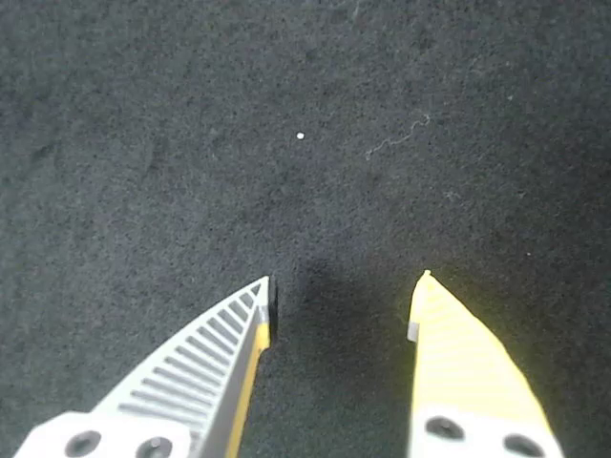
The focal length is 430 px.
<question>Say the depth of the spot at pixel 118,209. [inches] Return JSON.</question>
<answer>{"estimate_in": 5.4}</answer>
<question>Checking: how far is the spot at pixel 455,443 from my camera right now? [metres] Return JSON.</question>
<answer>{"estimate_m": 0.071}</answer>
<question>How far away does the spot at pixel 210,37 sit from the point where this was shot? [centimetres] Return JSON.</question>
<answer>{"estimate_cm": 13.4}</answer>
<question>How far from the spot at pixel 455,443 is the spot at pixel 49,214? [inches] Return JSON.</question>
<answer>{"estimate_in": 5.2}</answer>
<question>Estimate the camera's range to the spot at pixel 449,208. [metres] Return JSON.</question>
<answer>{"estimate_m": 0.133}</answer>
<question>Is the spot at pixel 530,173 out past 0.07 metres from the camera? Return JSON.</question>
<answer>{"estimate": true}</answer>
